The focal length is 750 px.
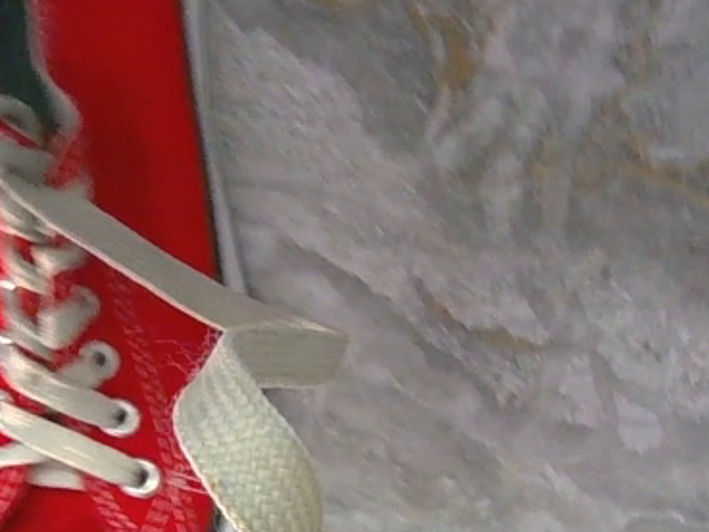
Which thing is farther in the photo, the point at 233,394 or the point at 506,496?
the point at 506,496

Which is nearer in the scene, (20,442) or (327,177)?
(20,442)

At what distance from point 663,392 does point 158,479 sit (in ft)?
0.453

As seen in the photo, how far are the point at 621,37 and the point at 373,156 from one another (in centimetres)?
7.7

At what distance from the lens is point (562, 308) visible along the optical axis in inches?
8.46

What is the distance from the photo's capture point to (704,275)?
212 mm

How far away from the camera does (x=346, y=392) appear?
21.8cm

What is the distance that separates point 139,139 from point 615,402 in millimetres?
147

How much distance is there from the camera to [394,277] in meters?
0.220

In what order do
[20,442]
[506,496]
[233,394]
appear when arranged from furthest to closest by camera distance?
[506,496] → [20,442] → [233,394]

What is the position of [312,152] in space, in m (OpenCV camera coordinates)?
(-0.013, -0.034, 0.227)

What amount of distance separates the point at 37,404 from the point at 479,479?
122 millimetres

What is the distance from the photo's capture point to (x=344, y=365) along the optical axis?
0.219 m

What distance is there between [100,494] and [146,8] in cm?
12.7

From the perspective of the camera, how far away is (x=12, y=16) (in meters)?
0.183

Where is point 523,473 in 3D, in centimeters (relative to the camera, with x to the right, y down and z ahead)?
(4.7, 5.8, 21.0)

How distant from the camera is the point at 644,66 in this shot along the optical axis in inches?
8.69

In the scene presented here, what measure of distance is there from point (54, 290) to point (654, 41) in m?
0.176

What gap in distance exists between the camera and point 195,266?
7.68 inches

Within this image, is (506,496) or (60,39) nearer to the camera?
(60,39)

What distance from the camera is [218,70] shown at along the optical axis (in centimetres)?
23.3

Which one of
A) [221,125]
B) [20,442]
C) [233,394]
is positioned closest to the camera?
[233,394]

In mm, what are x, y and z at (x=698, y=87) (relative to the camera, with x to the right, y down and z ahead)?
(95, -49, 219)
